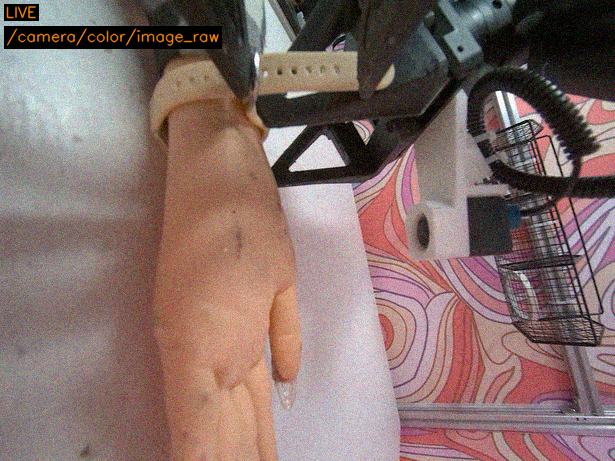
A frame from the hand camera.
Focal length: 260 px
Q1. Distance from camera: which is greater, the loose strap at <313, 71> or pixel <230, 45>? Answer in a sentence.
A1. From the camera's viewpoint, the farther of the loose strap at <313, 71> and pixel <230, 45> is the loose strap at <313, 71>.

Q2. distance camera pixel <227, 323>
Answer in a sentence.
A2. In this image, the depth of pixel <227, 323> is roughly 8.7 cm.

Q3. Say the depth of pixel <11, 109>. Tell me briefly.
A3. Looking through the camera, pixel <11, 109> is about 7.4 cm away.

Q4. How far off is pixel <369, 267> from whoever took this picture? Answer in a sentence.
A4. Seen from the camera, pixel <369, 267> lies at a depth of 71.1 cm.

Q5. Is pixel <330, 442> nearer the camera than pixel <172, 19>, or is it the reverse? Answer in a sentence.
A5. Of pixel <330, 442> and pixel <172, 19>, the shallower in depth is pixel <172, 19>.

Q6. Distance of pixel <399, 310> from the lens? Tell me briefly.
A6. The z-distance from the camera to pixel <399, 310> is 68.1 cm.

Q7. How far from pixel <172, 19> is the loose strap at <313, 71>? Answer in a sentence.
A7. A straight line from the loose strap at <313, 71> to pixel <172, 19> would be 6.4 cm long.

